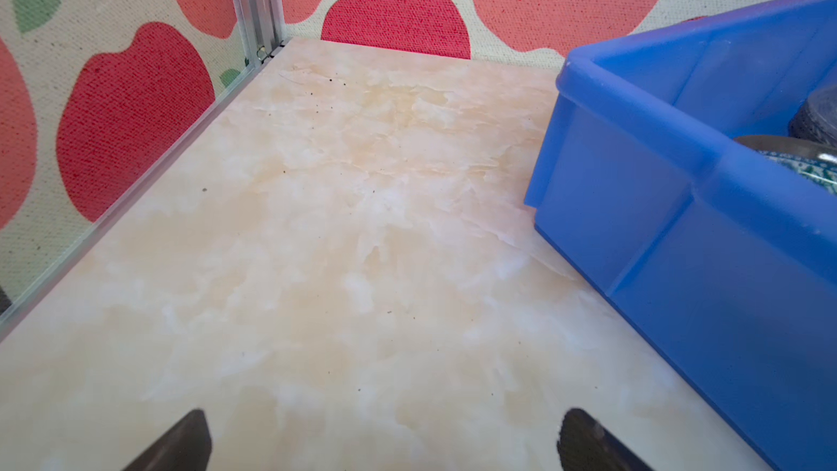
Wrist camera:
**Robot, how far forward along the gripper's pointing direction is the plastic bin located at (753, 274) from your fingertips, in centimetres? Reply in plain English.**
Depth-wise, along the approach, the plastic bin located at (753, 274) lies in front of the fingers by 3.7 centimetres.

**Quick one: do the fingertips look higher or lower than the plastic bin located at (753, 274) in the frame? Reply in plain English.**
The fingertips are lower in the frame.

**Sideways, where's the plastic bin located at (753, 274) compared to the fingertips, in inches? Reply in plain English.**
Taken left-right from the claw, the plastic bin located at (753, 274) is located 4.9 inches to the right.

